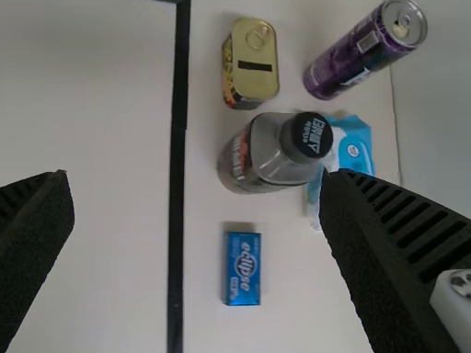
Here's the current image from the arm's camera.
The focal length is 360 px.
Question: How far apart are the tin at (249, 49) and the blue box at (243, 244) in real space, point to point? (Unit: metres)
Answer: The distance separating the tin at (249, 49) and the blue box at (243, 244) is roughly 0.227 m.

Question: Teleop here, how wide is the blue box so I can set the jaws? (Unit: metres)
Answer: The width of the blue box is 0.038 m.

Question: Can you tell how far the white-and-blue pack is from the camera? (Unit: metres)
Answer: From where the picture was taken, the white-and-blue pack is about 0.428 m away.

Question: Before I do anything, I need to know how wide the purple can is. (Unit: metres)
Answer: To fit around the purple can, the fingers should spread 0.052 m.

